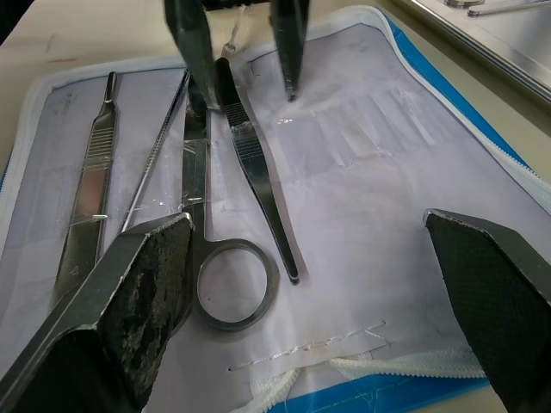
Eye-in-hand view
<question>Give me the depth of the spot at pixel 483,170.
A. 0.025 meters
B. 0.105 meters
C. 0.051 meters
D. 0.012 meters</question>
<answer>B</answer>
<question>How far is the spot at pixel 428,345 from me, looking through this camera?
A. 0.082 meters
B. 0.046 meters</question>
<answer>A</answer>
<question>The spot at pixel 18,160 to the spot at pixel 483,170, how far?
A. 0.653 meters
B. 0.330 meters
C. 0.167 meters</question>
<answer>C</answer>
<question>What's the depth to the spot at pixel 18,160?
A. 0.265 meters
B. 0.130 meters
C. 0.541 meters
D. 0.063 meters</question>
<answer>B</answer>
